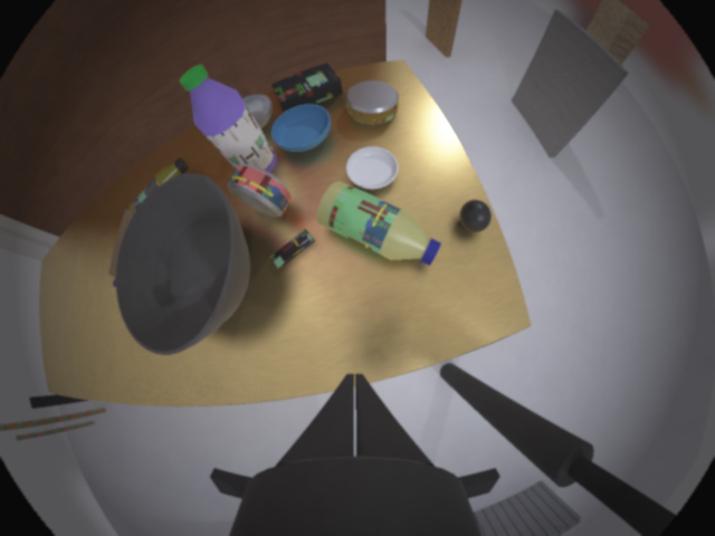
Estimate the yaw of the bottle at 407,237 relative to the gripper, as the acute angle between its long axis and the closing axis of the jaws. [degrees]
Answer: 29°
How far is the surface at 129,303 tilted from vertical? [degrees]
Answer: 14°
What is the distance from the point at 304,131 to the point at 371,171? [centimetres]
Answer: 13.9 cm
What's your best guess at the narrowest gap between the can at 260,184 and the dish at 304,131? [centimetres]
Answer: 6.5 cm
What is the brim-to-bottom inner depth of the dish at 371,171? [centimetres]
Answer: 1.0 cm
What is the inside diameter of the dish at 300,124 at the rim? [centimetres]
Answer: 9.0 cm
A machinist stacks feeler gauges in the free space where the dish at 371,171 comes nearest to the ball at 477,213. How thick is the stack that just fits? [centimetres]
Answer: 9.7 cm
